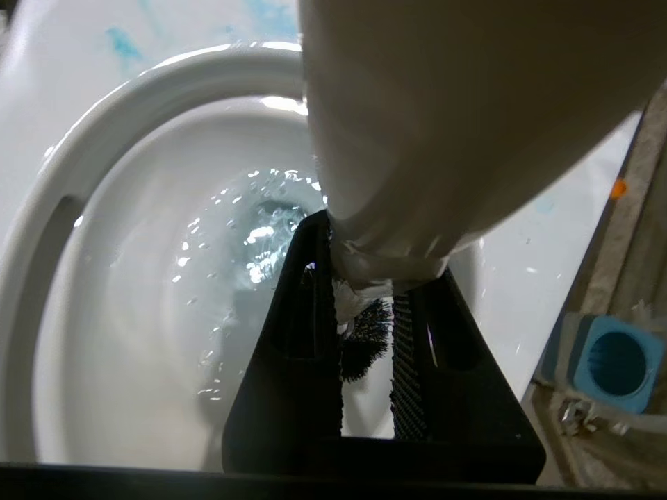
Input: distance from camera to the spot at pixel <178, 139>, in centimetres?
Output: 34.3 centimetres
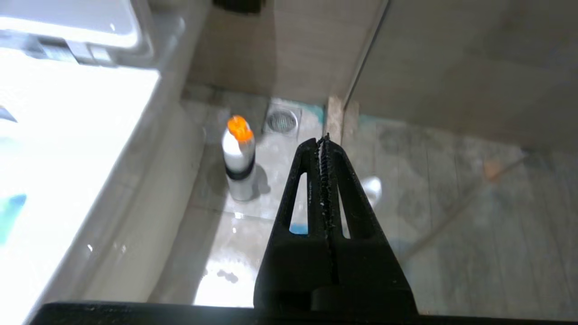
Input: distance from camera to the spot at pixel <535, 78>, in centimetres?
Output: 61.7 centimetres
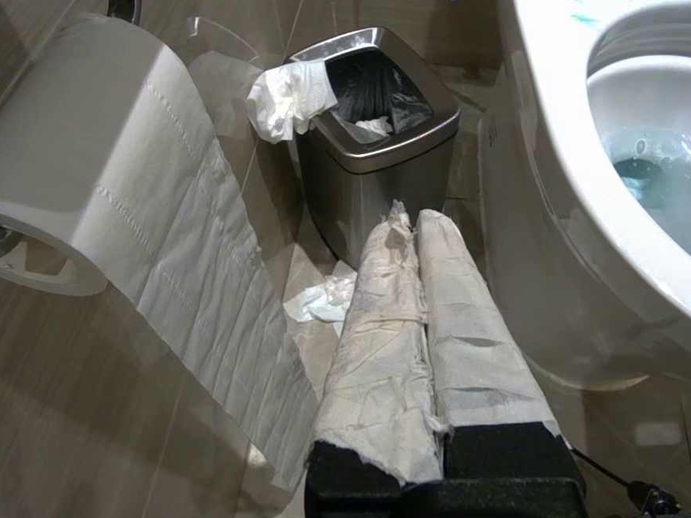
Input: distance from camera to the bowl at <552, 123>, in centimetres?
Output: 46.3 centimetres
